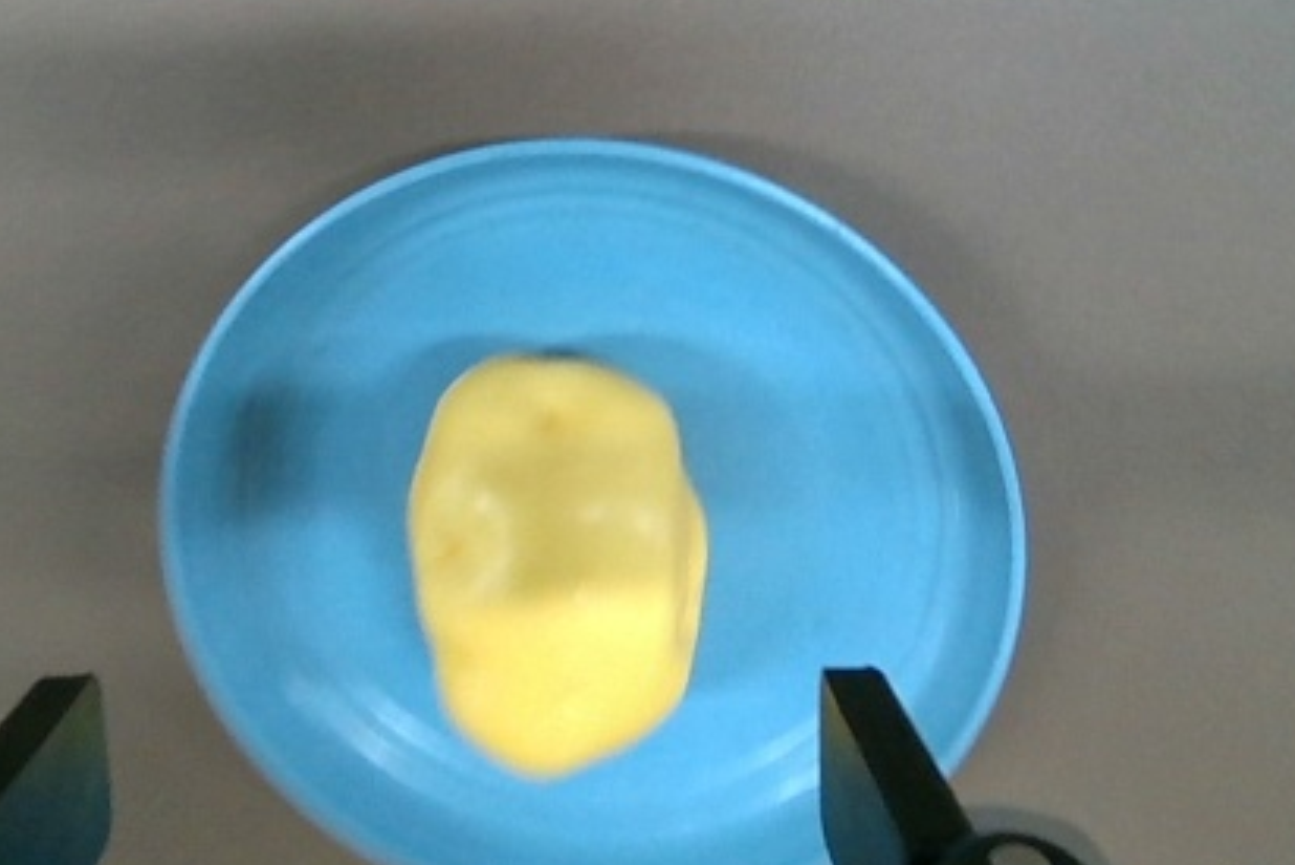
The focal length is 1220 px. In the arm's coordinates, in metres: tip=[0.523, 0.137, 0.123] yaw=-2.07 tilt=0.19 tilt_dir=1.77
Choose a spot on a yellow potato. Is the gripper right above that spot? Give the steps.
Yellow potato: at (557, 555)
Going straight down, the gripper lands at: (543, 469)
Gap right in the picture ~ 0.004 m
Gap up in the picture ~ -0.015 m
Picture right, in the arm's axes = (cos(yaw), sin(yaw)) = (cos(-2.07), sin(-2.07)) = (-0.479, -0.878)
Picture up, in the arm's axes = (-sin(yaw), cos(yaw)) = (0.878, -0.479)
Move = gap right * picture right + gap up * picture up = 0.004 * (-0.479, -0.878) + (-0.015) * (0.878, -0.479) = (-0.015, 0.004) m
Target = tip + move = (0.523, 0.137) + (-0.015, 0.004) = (0.508, 0.141) m
Length of the move = sqrt((-0.015)**2 + 0.004**2) = 0.016 m
Lined up (within 0.02 m)? 0.016 < 0.02, so yes
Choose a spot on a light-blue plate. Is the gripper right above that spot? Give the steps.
Light-blue plate: at (869, 413)
Going straight down, the gripper lands at: (543, 469)
Gap right in the picture ~ 0.068 m
Gap up in the picture ~ -0.001 m
Picture right, in the arm's axes = (cos(yaw), sin(yaw)) = (cos(-2.07), sin(-2.07)) = (-0.479, -0.878)
Picture up, in the arm's axes = (-sin(yaw), cos(yaw)) = (0.878, -0.479)
Move = gap right * picture right + gap up * picture up = 0.068 * (-0.479, -0.878) + (-0.001) * (0.878, -0.479) = (-0.033, -0.059) m
Target = tip + move = (0.523, 0.137) + (-0.033, -0.059) = (0.490, 0.078) m
Length of the move = sqrt((-0.033)**2 + (-0.059)**2) = 0.068 m
Lined up (within 0.02 m)? 0.068 >= 0.02, so no
